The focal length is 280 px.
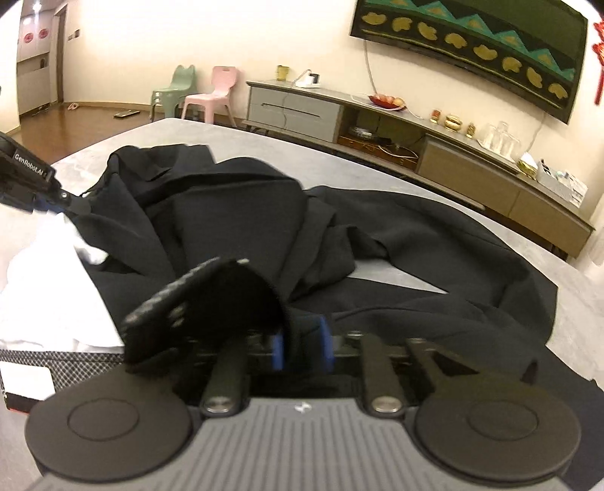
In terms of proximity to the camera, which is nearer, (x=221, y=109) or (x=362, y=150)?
(x=362, y=150)

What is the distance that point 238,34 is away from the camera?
5.559 ft

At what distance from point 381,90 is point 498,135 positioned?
2.591ft

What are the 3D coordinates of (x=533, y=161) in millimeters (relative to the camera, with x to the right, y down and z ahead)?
(1440, -602, 1268)

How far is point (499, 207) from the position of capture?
1288mm

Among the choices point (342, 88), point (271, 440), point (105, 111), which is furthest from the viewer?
point (105, 111)

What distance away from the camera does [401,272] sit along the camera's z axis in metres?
0.306

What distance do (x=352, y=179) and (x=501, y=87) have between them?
5.279 ft

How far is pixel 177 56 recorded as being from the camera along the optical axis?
1983 millimetres

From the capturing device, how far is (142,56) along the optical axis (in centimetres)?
210.2

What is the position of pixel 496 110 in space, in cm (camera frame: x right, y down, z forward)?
(120.2, -91.8, 129.0)

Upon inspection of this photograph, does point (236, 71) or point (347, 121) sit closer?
point (347, 121)

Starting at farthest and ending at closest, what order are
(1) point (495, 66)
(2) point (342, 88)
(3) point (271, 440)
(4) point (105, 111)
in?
(4) point (105, 111)
(2) point (342, 88)
(1) point (495, 66)
(3) point (271, 440)

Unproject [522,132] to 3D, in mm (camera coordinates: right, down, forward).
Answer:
(1391, -795, 1276)

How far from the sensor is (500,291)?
0.974 feet

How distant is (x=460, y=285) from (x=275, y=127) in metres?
1.652

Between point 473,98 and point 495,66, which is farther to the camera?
point 473,98

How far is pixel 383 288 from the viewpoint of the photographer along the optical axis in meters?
0.246

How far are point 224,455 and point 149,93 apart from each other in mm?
3304

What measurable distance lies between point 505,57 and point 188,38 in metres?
2.446

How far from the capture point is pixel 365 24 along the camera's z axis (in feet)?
4.155

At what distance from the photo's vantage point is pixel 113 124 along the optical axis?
2.163 m

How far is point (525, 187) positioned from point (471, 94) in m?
0.662
